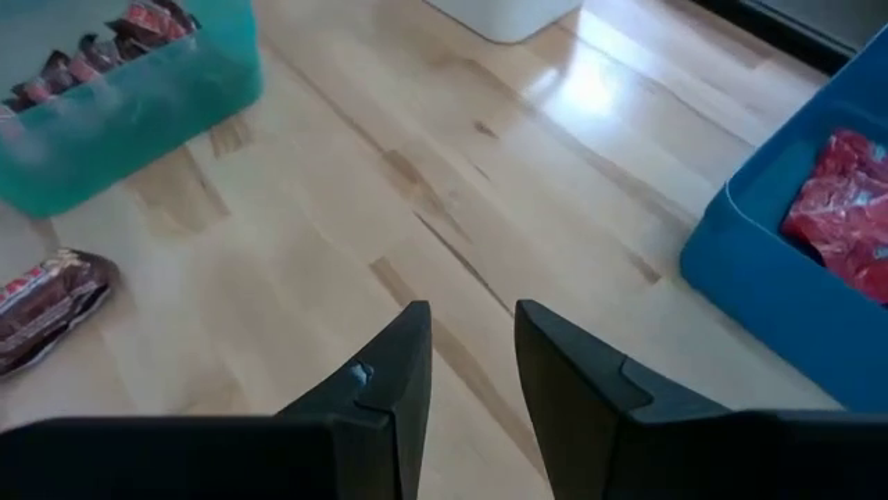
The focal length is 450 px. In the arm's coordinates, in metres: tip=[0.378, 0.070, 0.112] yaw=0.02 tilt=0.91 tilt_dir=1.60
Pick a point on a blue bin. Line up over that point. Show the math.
Blue bin: pixel (815, 320)
Going straight down, the gripper lands at: (466, 424)
Error right in the picture: about 0.162 m
Error up in the picture: about 0.039 m
Picture right, in the arm's axes = (cos(yaw), sin(yaw)) = (cos(0.02), sin(0.02)) = (1.000, 0.020)
Picture up, in the arm's axes = (-sin(yaw), cos(yaw)) = (-0.020, 1.000)
Move = error right * picture right + error up * picture up = 0.162 * (1.000, 0.020) + 0.039 * (-0.020, 1.000) = (0.161, 0.042) m
New position = tip + move = (0.378, 0.070) + (0.161, 0.042) = (0.539, 0.112) m
Length of the move = sqrt(0.161^2 + 0.042^2) = 0.166 m
Lined up to begin with (within 0.02 m)? 0.166 >= 0.02, so no
